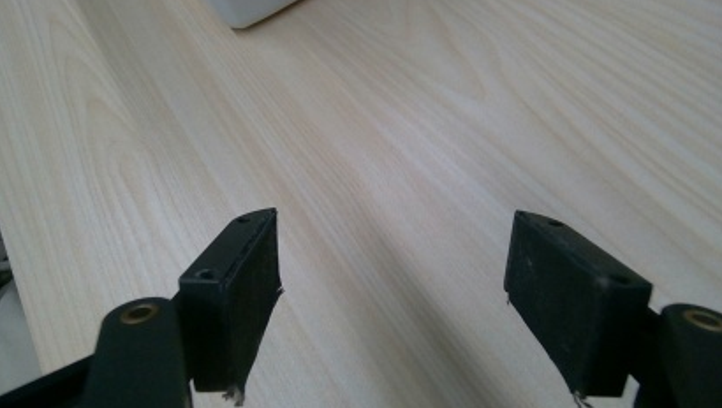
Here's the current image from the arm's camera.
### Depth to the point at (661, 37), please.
19.1 cm

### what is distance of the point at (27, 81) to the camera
23.5 cm

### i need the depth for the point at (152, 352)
5.6 cm

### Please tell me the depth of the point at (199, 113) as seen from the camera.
20.8 cm

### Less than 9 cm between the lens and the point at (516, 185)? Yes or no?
No

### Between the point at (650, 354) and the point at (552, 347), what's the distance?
1.9 cm

